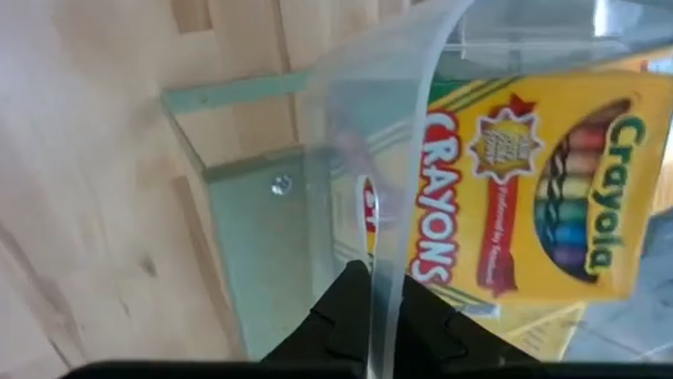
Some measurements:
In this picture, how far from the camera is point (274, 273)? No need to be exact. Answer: 183 mm from the camera.
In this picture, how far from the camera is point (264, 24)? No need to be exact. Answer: 288 mm from the camera.
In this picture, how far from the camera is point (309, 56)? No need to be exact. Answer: 314 mm from the camera.
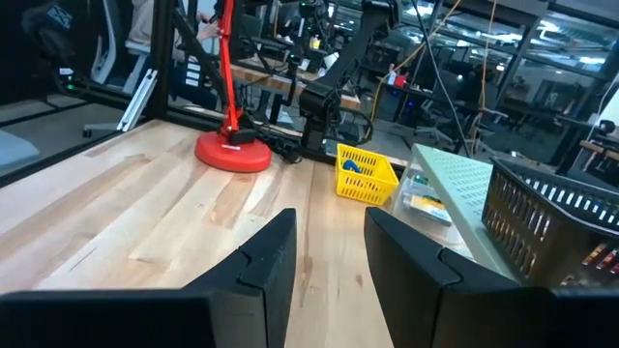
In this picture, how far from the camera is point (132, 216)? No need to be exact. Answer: 388 mm from the camera.
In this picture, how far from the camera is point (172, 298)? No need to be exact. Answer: 34 mm from the camera.
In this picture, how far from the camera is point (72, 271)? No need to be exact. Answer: 296 mm from the camera.
